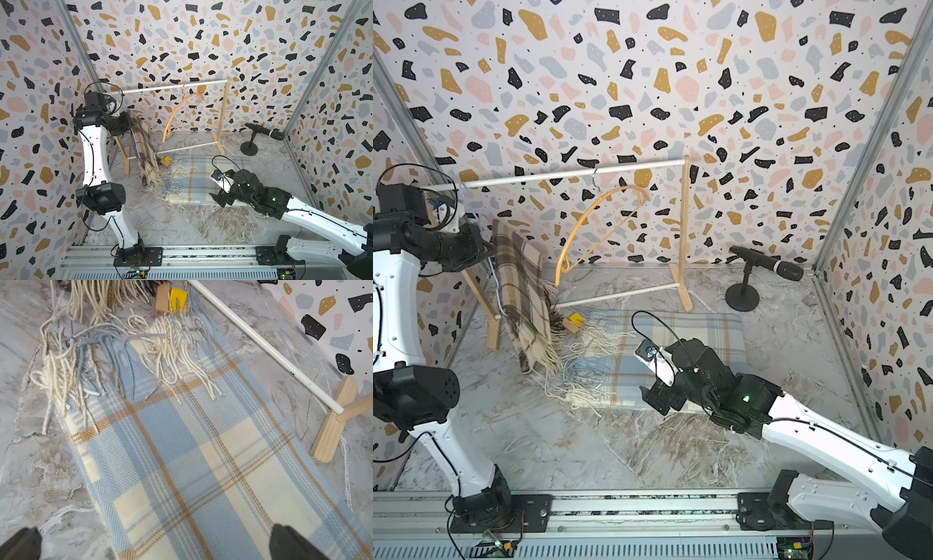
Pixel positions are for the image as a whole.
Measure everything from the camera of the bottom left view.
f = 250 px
Query: Lining up with the small yellow block at (178,299) — what's the left/right and up/down move for the gripper, in cm?
Result: 3.4 cm to the right, 3.8 cm up
Query: Relative to my fingertips, how far to the side is the blue plaid scarf at (191,476), in cm?
Result: 4.3 cm to the right
Query: The blue plaid scarf at (191,476): still ahead of the fingertips after they advance 10 cm in the direction they face?
Result: Yes
Query: How far ahead of the fingertips, along the gripper's axis, is the small yellow block at (178,299), in cm?
Result: About 41.9 cm
